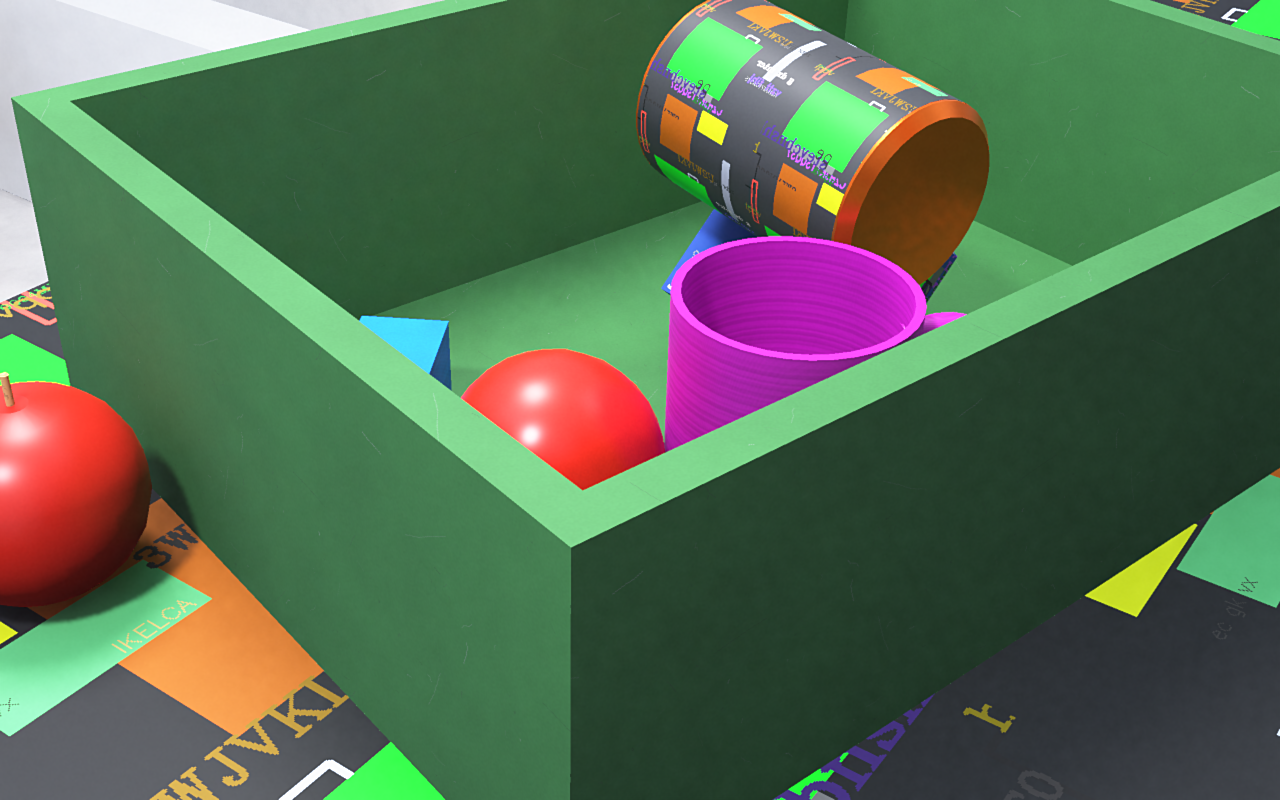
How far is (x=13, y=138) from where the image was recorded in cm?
202.0

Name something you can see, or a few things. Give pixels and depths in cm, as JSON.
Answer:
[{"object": "can", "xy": [811, 136], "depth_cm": 50.2}]

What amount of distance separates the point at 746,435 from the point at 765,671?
0.070 metres

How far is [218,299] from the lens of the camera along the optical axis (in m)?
0.422

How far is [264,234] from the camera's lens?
57.6cm

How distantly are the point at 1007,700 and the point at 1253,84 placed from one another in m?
0.275

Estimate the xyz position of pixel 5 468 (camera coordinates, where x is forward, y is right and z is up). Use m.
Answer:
(0.439, -0.180, -0.019)

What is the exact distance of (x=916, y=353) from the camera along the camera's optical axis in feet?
1.259

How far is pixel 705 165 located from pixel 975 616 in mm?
185

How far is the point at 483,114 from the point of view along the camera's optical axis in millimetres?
618

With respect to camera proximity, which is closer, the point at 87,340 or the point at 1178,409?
the point at 1178,409

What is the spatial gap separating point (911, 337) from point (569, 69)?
252 mm

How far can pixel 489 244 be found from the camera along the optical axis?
0.650m

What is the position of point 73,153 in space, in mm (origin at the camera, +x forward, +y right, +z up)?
(476, -174, 76)

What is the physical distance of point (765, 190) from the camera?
51.6 cm

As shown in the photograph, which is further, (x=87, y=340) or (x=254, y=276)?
(x=87, y=340)

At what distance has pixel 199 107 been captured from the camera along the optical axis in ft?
1.759

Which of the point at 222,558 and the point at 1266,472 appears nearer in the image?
the point at 222,558
